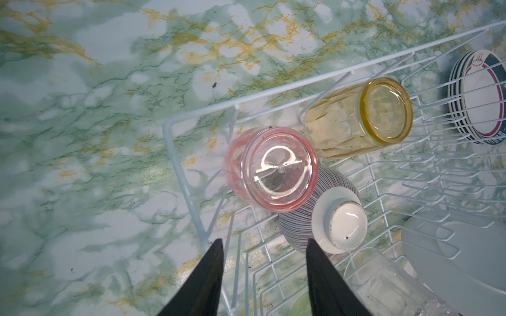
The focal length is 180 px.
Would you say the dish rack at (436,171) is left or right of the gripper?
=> right
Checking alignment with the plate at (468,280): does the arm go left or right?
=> right
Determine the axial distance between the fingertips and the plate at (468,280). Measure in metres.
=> about 0.065 m
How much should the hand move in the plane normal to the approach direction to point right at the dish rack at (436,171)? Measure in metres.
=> 0.350 m right, then 0.116 m down
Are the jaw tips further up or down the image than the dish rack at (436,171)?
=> down
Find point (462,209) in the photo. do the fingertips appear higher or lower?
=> lower
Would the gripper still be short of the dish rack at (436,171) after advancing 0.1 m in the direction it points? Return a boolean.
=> true
